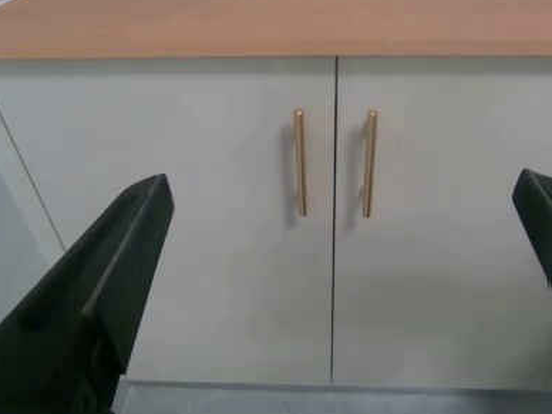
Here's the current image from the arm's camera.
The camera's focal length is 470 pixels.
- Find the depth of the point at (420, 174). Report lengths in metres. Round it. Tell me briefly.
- The point at (420, 174) lies at roughly 0.52 metres from the camera.
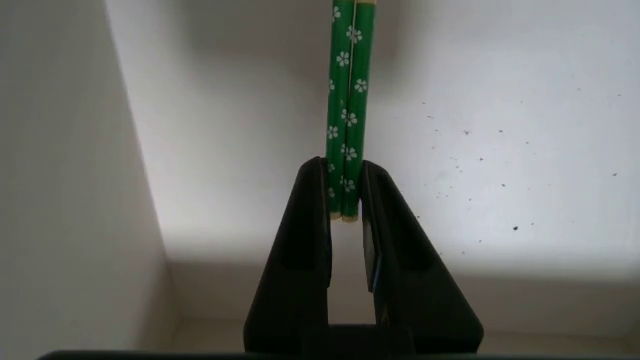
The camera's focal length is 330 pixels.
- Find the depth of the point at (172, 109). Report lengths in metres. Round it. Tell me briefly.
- The point at (172, 109) lies at roughly 0.16 metres from the camera.
